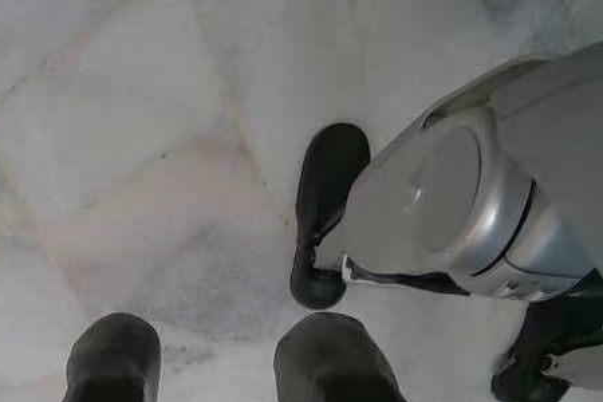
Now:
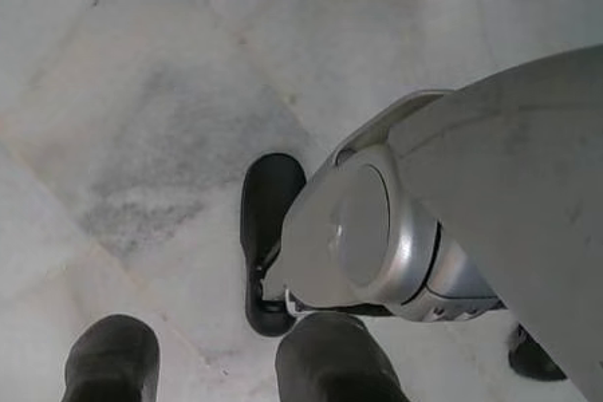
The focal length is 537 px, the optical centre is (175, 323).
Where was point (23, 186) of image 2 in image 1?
[52, 292]
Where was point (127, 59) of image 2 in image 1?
[180, 209]
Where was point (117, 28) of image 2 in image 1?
[177, 180]
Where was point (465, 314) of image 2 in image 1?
moved
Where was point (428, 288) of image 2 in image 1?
moved
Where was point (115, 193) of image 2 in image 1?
hidden
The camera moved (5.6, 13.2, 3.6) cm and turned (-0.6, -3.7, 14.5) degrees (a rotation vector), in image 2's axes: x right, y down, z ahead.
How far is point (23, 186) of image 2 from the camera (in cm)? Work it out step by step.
In image 1: (52, 292)
Lens distortion: small
Without the rotation = (52, 292) rotated by (0.6, 3.7, -14.5) degrees = (83, 314)
Shift in y = 314 - 186 = 128 px
Pixels from centre = 314 - 323 = -9 px
Depth = (focal length * move down - pixels from centre * move ahead) / shift = (537 * 13.2 - (-9) * 3.6) / 128 = (7088.4 - (-32.4)) / 128 = 7120.8 / 128 = 55.6 cm
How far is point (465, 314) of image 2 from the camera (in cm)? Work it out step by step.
In image 1: it moved, so can't triangulate
Depth by eye ≈ 23.1 cm
